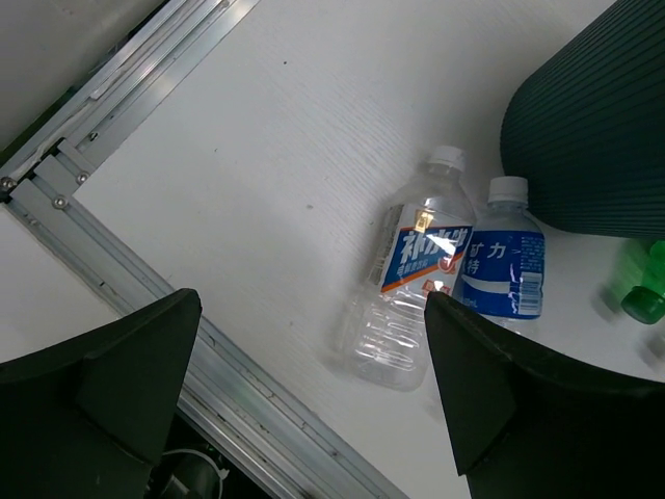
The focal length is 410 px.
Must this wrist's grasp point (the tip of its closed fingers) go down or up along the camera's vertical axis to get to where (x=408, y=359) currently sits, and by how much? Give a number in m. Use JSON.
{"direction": "down", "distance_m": 0.064}

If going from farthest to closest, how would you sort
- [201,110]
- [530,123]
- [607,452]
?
[201,110] → [530,123] → [607,452]

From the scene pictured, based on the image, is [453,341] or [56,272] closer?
[453,341]

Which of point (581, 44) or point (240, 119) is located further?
point (240, 119)

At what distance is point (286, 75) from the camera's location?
0.359m

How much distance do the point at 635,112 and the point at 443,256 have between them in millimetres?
143

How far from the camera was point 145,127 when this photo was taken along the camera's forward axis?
0.350 m

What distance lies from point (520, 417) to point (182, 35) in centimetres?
39.9

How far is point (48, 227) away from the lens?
14.08 inches

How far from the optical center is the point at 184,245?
35.5cm

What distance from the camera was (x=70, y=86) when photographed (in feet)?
1.213

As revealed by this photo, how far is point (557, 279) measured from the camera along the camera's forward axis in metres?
0.383

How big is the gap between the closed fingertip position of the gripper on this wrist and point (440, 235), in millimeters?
185

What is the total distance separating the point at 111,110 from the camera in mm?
361

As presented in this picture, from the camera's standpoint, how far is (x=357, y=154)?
365mm

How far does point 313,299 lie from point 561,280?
23.6 centimetres

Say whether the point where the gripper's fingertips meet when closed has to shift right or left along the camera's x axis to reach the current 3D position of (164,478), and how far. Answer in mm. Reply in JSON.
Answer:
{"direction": "left", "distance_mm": 102}

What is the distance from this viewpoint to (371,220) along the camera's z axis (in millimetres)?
368

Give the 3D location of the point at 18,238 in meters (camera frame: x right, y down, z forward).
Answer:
(-0.257, -0.012, 0.338)

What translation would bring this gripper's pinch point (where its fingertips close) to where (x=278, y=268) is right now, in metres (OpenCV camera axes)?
(-0.035, -0.003, 0.213)

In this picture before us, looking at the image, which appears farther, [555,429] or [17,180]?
[17,180]

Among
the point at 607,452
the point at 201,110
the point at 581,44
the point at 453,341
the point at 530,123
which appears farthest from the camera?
the point at 201,110

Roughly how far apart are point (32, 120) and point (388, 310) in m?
0.361

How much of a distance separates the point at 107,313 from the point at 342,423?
0.227 m

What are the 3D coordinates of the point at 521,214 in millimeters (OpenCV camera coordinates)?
(161, -32, 333)

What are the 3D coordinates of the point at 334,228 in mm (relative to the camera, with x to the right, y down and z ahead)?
(8, -22, 365)

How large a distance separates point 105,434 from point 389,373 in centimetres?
24.7
